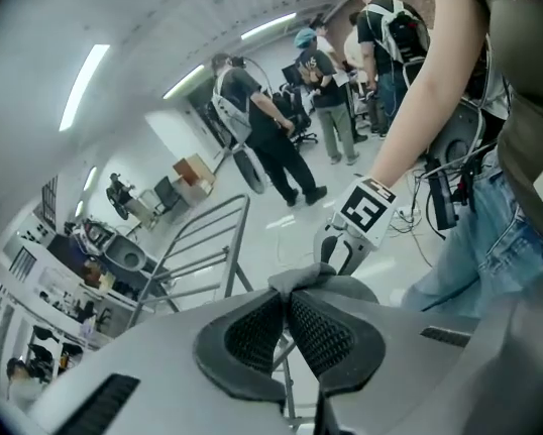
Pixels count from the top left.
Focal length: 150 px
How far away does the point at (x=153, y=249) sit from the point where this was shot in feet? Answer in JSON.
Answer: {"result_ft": 10.4}
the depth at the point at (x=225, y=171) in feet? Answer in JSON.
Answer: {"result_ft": 13.9}
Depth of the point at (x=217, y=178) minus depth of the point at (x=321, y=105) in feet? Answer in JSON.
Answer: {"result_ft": 9.1}
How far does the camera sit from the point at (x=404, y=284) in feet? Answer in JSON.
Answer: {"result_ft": 2.4}
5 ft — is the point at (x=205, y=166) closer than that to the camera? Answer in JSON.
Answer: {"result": false}
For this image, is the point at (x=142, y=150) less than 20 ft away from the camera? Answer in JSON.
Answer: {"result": true}
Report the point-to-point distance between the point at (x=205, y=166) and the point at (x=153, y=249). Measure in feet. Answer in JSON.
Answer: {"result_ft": 8.3}
